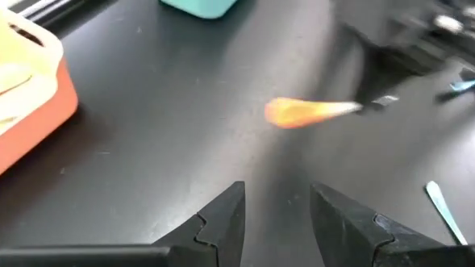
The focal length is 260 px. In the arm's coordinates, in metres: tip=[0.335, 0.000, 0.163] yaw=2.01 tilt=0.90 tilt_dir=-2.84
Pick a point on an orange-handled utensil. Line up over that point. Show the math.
Orange-handled utensil: pixel (304, 113)
Going straight down, the gripper lands at: (237, 255)
Offset right in the image: about 0.083 m
Offset up in the image: about 0.174 m
Image right, in the arm's axes = (cos(yaw), sin(yaw)) = (cos(2.01), sin(2.01)) = (-0.425, 0.905)
Image up, in the arm's axes = (-sin(yaw), cos(yaw)) = (-0.905, -0.425)
Move = offset right * image right + offset up * image up = 0.083 * (-0.425, 0.905) + 0.174 * (-0.905, -0.425) = (-0.193, 0.001) m
Target = tip + move = (0.335, 0.000) + (-0.193, 0.001) = (0.142, 0.001) m
Distance to move = sqrt((-0.193)^2 + 0.001^2) = 0.193 m
Lined up to begin with (within 0.02 m)? 0.193 >= 0.02, so no
